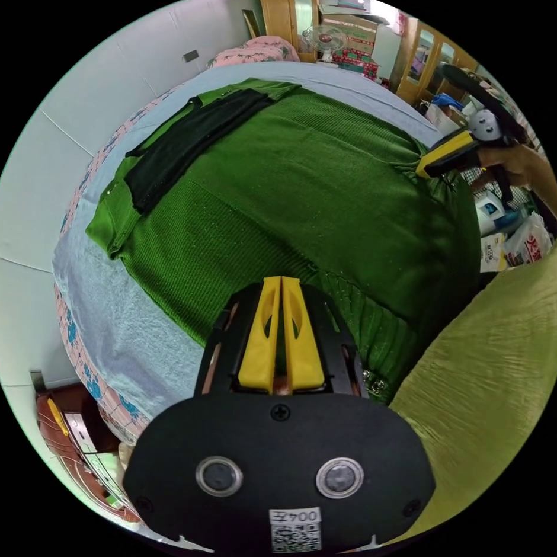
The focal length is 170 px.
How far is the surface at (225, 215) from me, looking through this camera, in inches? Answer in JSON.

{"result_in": 8.7}

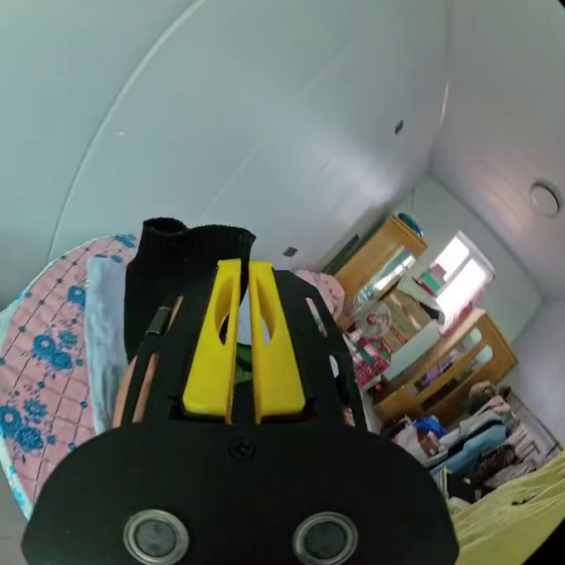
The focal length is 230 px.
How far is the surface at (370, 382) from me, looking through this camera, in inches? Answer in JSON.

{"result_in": 131.9}

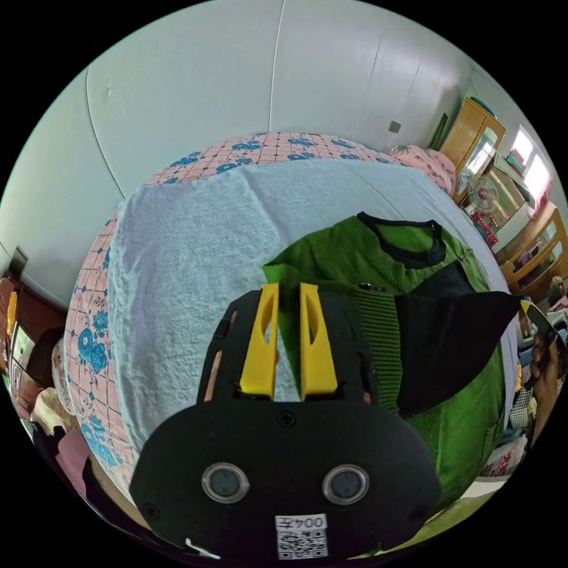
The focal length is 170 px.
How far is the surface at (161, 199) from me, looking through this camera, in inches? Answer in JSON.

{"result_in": 10.5}

